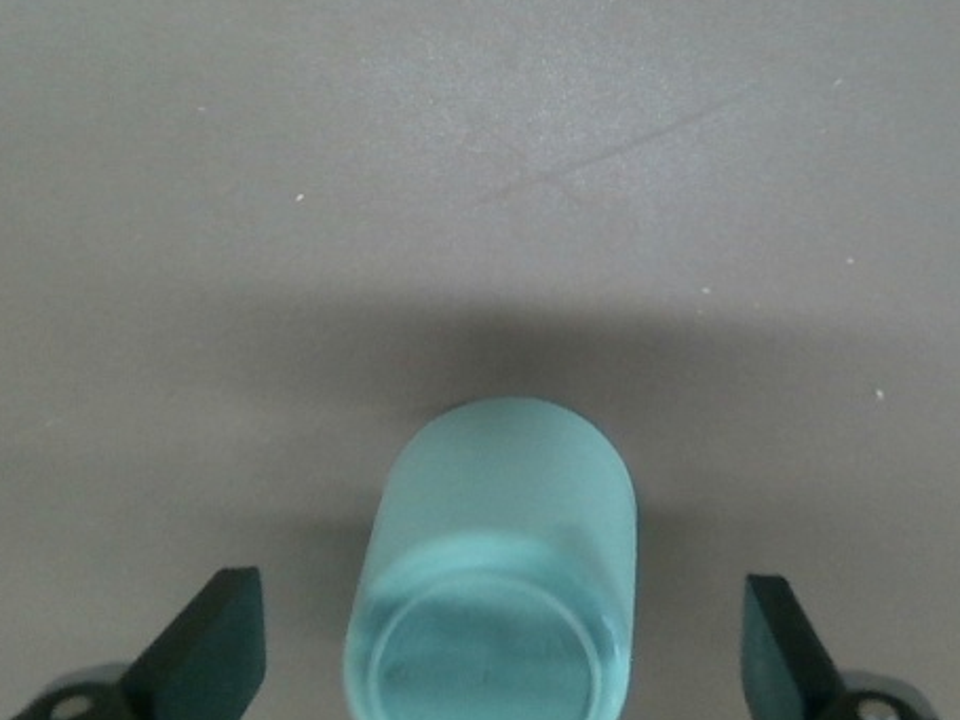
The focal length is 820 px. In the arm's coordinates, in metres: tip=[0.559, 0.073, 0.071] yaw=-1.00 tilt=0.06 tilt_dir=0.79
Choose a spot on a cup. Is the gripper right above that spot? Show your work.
Cup: at (496, 600)
Going straight down, the gripper lands at: (510, 594)
Error right in the picture ≈ -0.001 m
Error up in the picture ≈ 0.004 m
Picture right, in the arm's axes = (cos(yaw), sin(yaw)) = (cos(-1.00), sin(-1.00)) = (0.540, -0.841)
Picture up, in the arm's axes = (-sin(yaw), cos(yaw)) = (0.841, 0.540)
Move = error right × picture right + error up × picture up = -0.001 × (0.540, -0.841) + 0.004 × (0.841, 0.540) = (0.003, 0.003) m
Goal = tip + move = (0.559, 0.073) + (0.003, 0.003) = (0.562, 0.076) m
Length of the move = √(0.003² + 0.003²) = 0.004 m
Lined up (within 0.02 m)? 0.004 < 0.02, so yes
